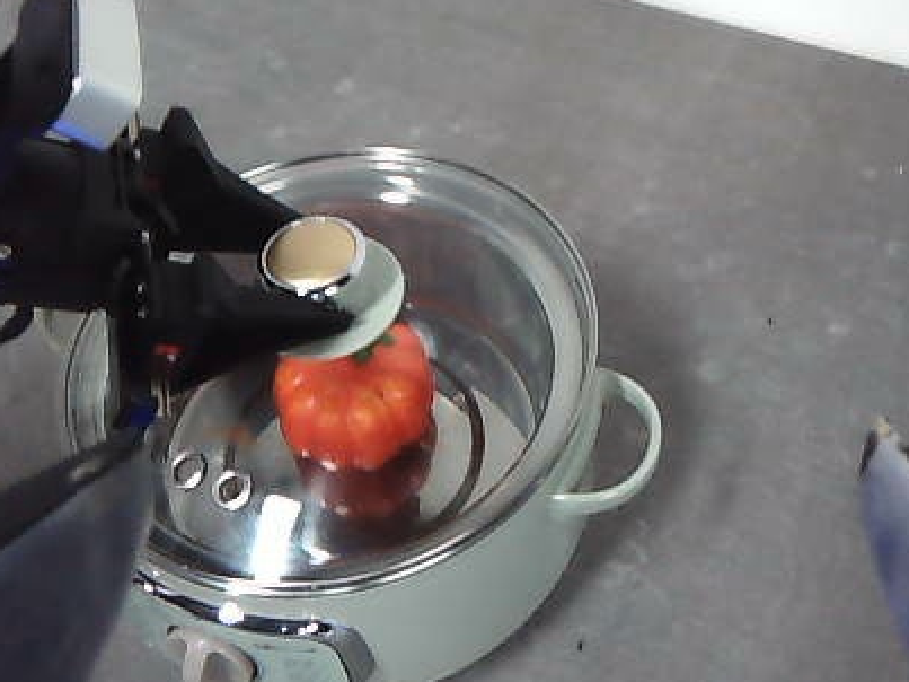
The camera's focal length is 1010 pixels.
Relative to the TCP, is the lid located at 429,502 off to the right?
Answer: no
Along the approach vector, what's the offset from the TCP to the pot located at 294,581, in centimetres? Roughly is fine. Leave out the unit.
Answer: 20
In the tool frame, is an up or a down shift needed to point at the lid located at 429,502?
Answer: down
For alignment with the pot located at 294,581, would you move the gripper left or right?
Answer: left
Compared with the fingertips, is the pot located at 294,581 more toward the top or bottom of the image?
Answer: bottom
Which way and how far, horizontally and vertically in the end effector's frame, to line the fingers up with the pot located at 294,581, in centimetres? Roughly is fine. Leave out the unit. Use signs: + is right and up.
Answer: [-8, -18]
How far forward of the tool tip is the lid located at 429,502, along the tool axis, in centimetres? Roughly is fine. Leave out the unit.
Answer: 34
